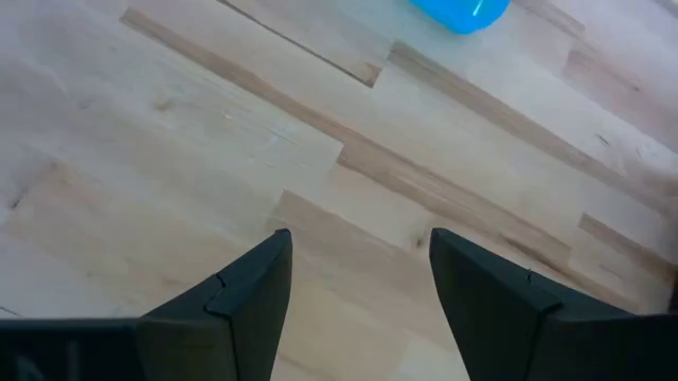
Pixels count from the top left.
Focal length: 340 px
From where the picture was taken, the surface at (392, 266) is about 22.1cm away.
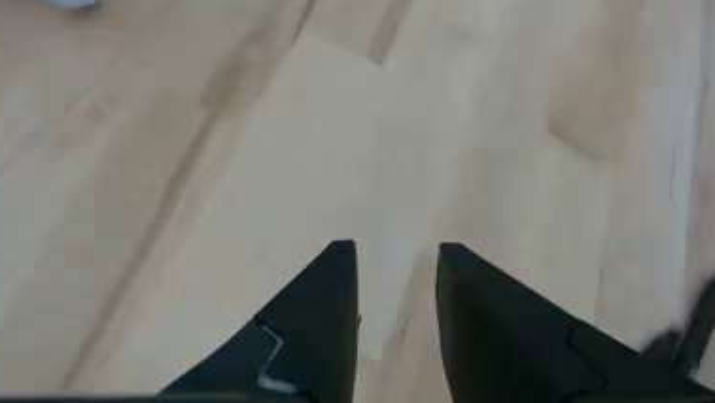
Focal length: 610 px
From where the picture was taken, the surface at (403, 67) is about 31.6cm away.
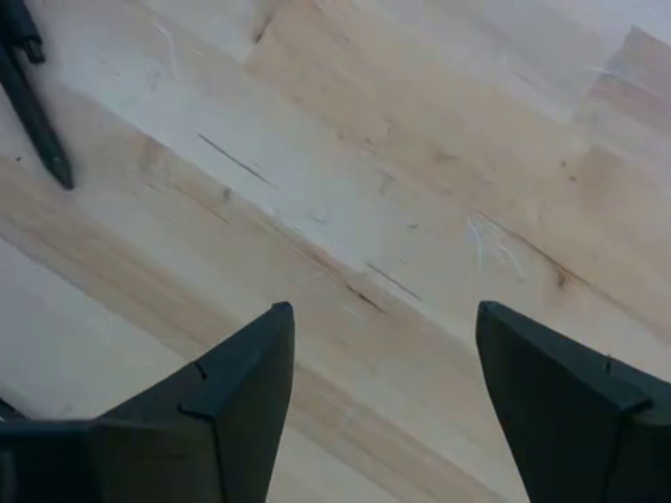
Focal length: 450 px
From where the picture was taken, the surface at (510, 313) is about 9.7cm away.
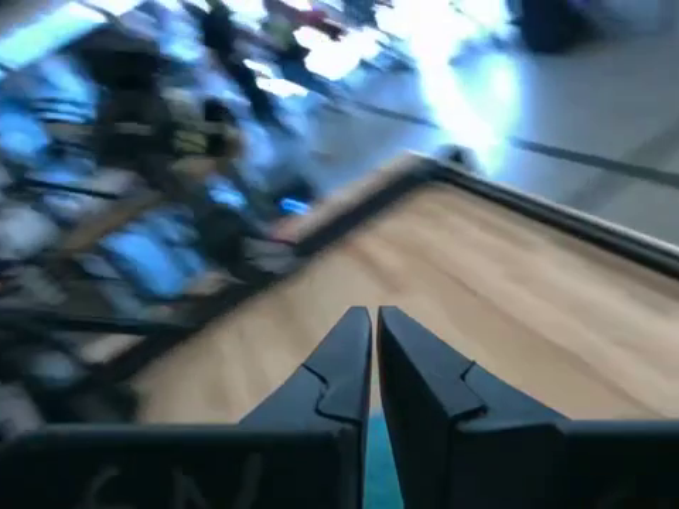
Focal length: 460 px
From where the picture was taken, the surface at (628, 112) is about 235.3cm away.
